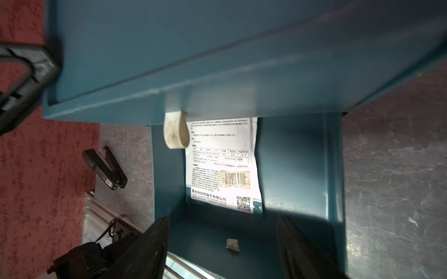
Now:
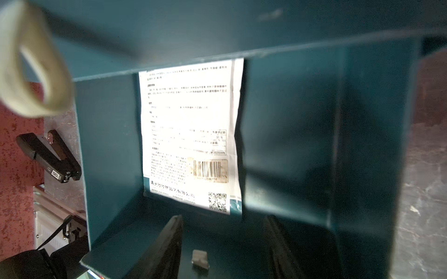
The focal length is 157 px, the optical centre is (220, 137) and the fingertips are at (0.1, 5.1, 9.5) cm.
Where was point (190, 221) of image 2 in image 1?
[223, 219]
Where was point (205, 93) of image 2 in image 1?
[232, 125]
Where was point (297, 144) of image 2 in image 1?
[302, 163]
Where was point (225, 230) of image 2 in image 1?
[250, 226]
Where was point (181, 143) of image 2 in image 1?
[216, 160]
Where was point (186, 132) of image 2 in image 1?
[219, 152]
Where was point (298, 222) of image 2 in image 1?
[306, 219]
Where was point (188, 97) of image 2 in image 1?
[221, 128]
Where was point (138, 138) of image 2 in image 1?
[182, 157]
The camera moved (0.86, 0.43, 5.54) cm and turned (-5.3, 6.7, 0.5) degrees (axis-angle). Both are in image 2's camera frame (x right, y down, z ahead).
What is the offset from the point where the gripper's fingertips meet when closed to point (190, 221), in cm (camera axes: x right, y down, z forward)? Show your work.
Match in image 1: (223, 219)
Lens distortion: small
With the camera's turn undone = (223, 219) rotated by (5.3, -6.7, -0.5) degrees = (205, 202)
Disparity in y = 202 − 221 = -19 px
Pixels from centre = 202 − 137 = 65 px
Depth = (focal length × move down − pixels from centre × move ahead) / disparity = (157 × 0.43 − 65 × 5.54) / (-19) = (67.51 − 360.1) / (-19) = -292.59 / (-19) = 15.4 cm
Right of the camera ≈ -2.9 cm
Down from the camera ≈ 7.8 cm
From the fingertips = (right, down, depth) − fingertips = (-2.9, 7.8, 15.4) − (0.1, 5.1, 9.5) = (-3.0, 2.7, 5.9) cm
Would closing now pinch that exact spot? no
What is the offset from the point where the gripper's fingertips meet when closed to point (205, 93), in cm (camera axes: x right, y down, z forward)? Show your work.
Match in image 1: (232, 125)
Lens distortion: small
With the camera's turn undone = (232, 125) rotated by (5.3, -6.7, -0.5) degrees = (213, 110)
Disparity in y = 110 − 93 = 17 px
Pixels from centre = 110 − 137 = -27 px
Depth = (focal length × move down − pixels from centre × move ahead) / disparity = (157 × 0.43 − (-27) × 5.54) / 17 = (67.51 − (-149.58)) / 17 = 217.09 / 17 = 12.8 cm
Right of the camera ≈ -1.2 cm
Down from the camera ≈ -3.3 cm
From the fingertips = (right, down, depth) − fingertips = (-1.2, -3.3, 12.8) − (0.1, 5.1, 9.5) = (-1.3, -8.4, 3.3) cm
Would closing now pinch that exact spot? no
